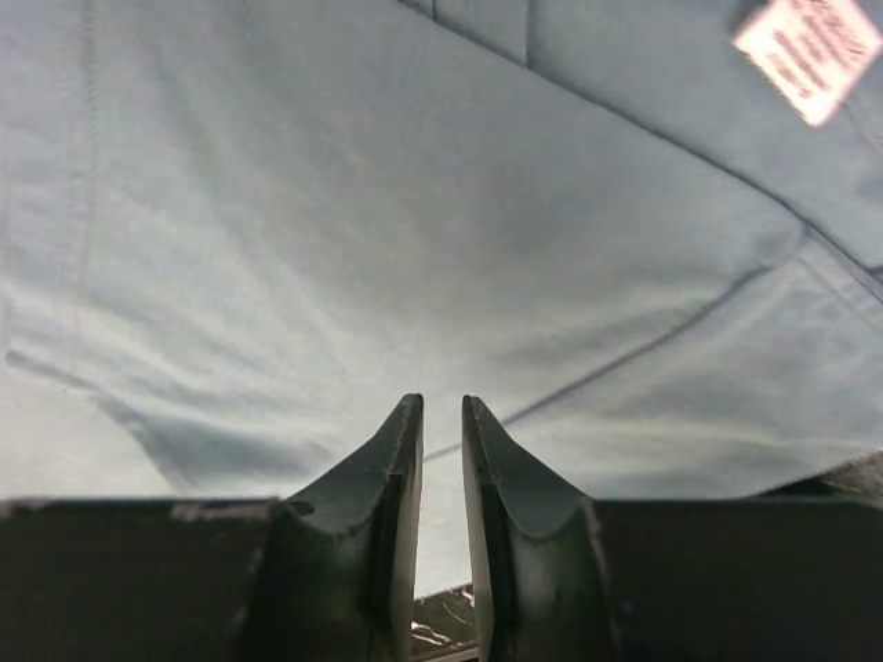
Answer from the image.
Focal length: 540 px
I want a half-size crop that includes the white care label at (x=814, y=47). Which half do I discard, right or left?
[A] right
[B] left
[B] left

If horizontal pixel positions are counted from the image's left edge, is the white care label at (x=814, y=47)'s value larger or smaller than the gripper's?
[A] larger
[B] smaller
[A] larger

